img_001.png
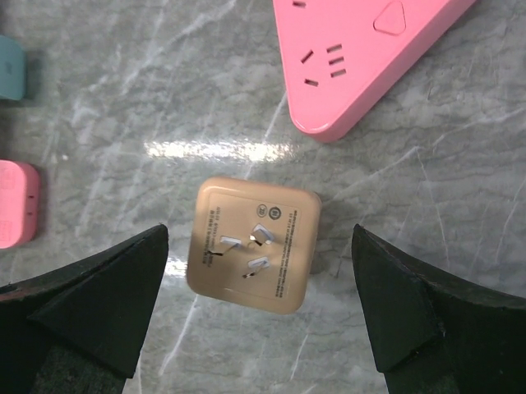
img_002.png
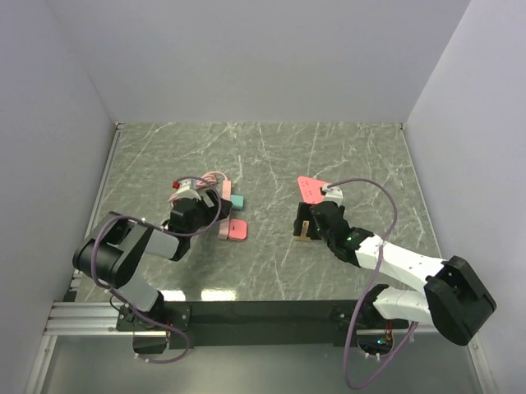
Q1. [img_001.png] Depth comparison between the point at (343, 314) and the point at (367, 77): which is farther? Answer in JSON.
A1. {"value": "point at (343, 314)"}

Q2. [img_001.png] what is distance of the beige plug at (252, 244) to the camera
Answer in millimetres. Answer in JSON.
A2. {"value_mm": 144}

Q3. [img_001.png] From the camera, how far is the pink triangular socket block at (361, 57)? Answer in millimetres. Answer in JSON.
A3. {"value_mm": 154}

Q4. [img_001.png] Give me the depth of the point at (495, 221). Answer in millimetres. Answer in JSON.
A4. {"value_mm": 172}

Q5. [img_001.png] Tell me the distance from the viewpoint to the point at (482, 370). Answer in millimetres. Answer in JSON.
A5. {"value_mm": 60}

